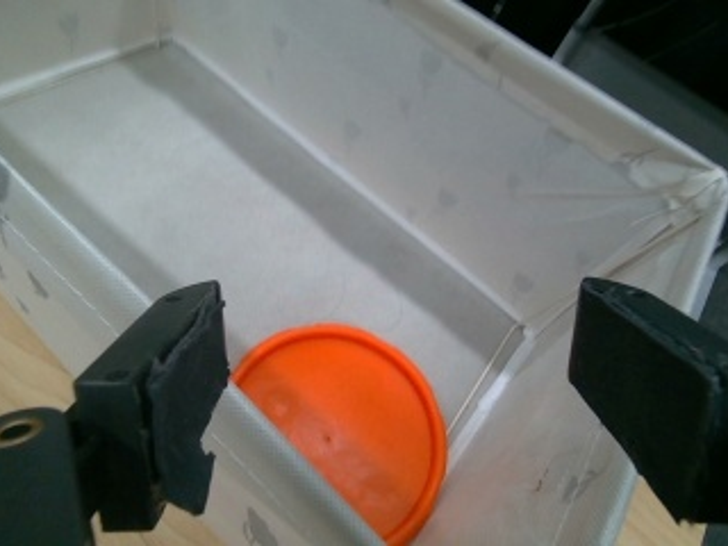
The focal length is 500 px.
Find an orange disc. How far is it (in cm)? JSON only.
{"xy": [340, 392], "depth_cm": 31.4}
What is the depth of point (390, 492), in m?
0.29
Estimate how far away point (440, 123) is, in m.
0.37
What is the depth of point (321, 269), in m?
0.39
